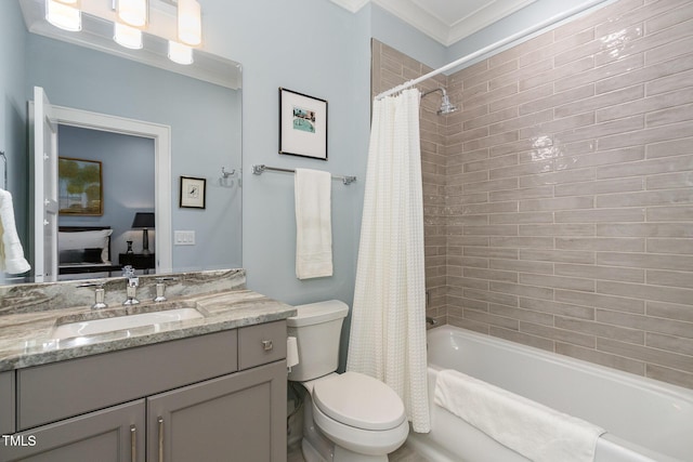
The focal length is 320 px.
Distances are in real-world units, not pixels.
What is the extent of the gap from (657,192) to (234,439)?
227cm

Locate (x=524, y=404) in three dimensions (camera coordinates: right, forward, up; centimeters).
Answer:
(76, 138, -74)

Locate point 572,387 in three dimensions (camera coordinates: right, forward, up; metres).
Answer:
(1.29, 1.86, -0.90)

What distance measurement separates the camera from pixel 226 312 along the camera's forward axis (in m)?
1.27

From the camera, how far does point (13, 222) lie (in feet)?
3.56

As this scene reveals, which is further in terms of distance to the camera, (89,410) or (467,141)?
(467,141)

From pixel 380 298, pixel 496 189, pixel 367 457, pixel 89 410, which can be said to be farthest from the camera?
pixel 496 189

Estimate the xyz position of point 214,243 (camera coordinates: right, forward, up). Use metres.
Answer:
(-0.68, 1.67, -0.07)

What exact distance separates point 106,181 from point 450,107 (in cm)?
172

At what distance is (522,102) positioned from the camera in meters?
2.17

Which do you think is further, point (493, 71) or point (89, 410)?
point (493, 71)

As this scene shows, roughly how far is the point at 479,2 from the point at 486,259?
1.80 meters

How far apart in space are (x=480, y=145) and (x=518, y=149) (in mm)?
288

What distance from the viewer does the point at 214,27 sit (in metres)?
1.65

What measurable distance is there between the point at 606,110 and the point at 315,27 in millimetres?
1775

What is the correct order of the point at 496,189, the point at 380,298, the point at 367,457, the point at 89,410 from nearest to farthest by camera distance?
the point at 89,410, the point at 367,457, the point at 380,298, the point at 496,189

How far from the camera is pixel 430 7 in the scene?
230 cm

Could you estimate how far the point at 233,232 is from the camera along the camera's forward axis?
172cm

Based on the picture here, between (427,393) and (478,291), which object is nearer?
(427,393)

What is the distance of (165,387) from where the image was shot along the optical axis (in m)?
1.03

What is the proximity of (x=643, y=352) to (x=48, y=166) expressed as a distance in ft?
9.56

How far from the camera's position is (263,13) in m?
1.82

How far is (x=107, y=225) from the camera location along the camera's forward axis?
4.52 ft
